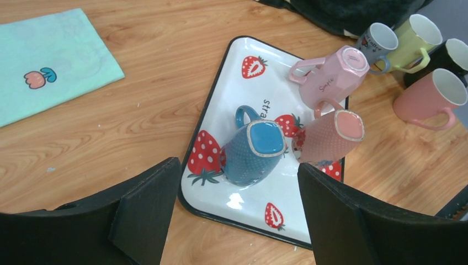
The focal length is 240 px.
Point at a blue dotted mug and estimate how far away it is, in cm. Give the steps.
Pixel: (250, 154)
Opposite edges: (230, 140), (279, 160)
Span in pixels = sqrt((279 - 230)**2 + (160 - 140)**2) = 53 px
True span ~ 7.0 cm
Distance = focal length * true span / span in pixels = 240 * 7.0 / 53 = 31.7 cm
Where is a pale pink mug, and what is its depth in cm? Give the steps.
Pixel: (330, 136)
Opposite edges: (309, 123), (348, 152)
Span in pixels = sqrt((348 - 309)**2 + (152 - 123)**2) = 49 px
True span ~ 7.1 cm
Distance = focal length * true span / span in pixels = 240 * 7.1 / 49 = 34.8 cm
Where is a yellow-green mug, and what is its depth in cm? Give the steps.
Pixel: (418, 32)
Opposite edges: (397, 37), (429, 59)
Span in pixels = sqrt((429 - 397)**2 + (59 - 37)**2) = 39 px
True span ~ 7.5 cm
Distance = focal length * true span / span in pixels = 240 * 7.5 / 39 = 46.2 cm
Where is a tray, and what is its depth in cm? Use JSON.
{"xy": [259, 88], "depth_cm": 45.4}
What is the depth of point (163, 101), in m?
0.395
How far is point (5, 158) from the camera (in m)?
0.306
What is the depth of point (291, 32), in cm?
54.1
